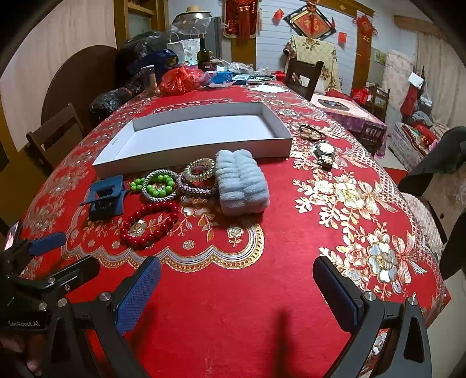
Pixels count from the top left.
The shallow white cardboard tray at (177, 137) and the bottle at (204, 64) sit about 0.824 meters from each other.
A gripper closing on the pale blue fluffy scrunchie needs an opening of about 0.047 meters.
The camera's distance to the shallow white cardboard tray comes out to 0.332 meters.
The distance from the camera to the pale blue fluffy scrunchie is 0.174 meters.
